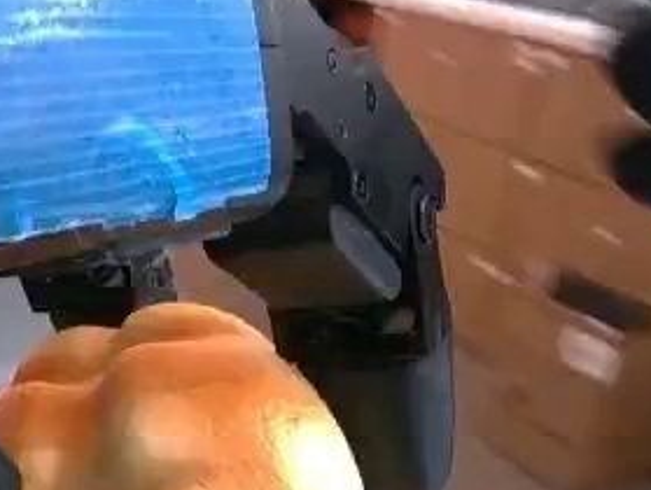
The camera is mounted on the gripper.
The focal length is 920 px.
<question>What depth would a depth sensor at the camera report for the surface at (x=439, y=124)? I need it in m. No need to be exact.</question>
<answer>About 2.5 metres.</answer>
<question>What depth would a depth sensor at the camera report for the surface at (x=505, y=271)? I need it in m. No need to be exact.</question>
<answer>About 2.3 metres.</answer>
<question>What depth would a depth sensor at the camera report for the surface at (x=481, y=428)? I need it in m. No need to be exact.</question>
<answer>About 2.2 metres.</answer>
<question>What depth would a depth sensor at the camera report for the surface at (x=572, y=360)? I need it in m. No need to be exact.</question>
<answer>About 1.9 metres.</answer>
<question>What depth would a depth sensor at the camera report for the surface at (x=640, y=297)? I need it in m. No need to be exact.</question>
<answer>About 2.0 metres.</answer>
<question>What depth would a depth sensor at the camera report for the surface at (x=649, y=255)? I need it in m. No need to be exact.</question>
<answer>About 2.0 metres.</answer>
<question>How far from the camera would you say the surface at (x=481, y=348) is? I need it in m. No need to be exact.</question>
<answer>About 2.2 metres.</answer>
<question>dist the surface at (x=649, y=255) to the surface at (x=505, y=271)? I need it in m. No need to be exact.</question>
<answer>About 0.4 metres.</answer>
